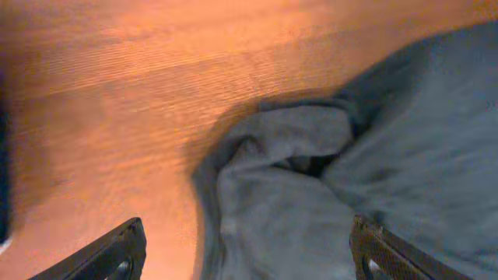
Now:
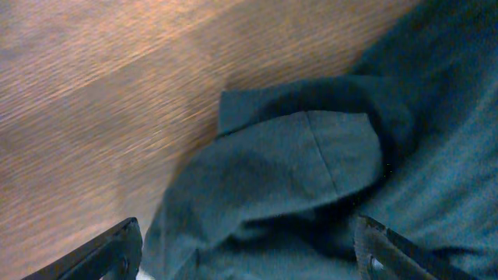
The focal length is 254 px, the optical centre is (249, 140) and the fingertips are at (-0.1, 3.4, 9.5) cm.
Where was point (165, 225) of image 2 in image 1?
[212, 156]
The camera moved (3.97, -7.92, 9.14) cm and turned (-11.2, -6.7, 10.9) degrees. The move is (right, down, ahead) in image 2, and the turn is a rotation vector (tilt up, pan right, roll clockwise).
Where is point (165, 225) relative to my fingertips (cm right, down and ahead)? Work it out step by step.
Match in image 1: (212, 156)
Lens distortion: small
Without the rotation = (212, 156) rotated by (11.2, 6.7, -10.9) degrees = (241, 110)
Disparity in y = 110 - 225 = -115 px
Pixels from centre = 110 - 140 = -30 px
Depth = (focal length · move down - pixels from centre · move ahead) / disparity = (254 · (-7.92) - (-30) · 9.14) / (-115) = (-2011.68 - (-274.2)) / (-115) = -1737.48 / (-115) = 15.1 cm
Right of the camera = (x - centre x) · depth / focal length = (165 - 249) · 15.1 / 254 = -5.0 cm
Down from the camera = (y - centre y) · depth / focal length = (225 - 140) · 15.1 / 254 = 5.1 cm
Offset = (right, down, depth) - fingertips = (-5.0, 5.1, 15.1) - (-0.1, 3.4, 9.5) = (-4.9, 1.7, 5.6) cm
Would closing now pinch that exact spot? no
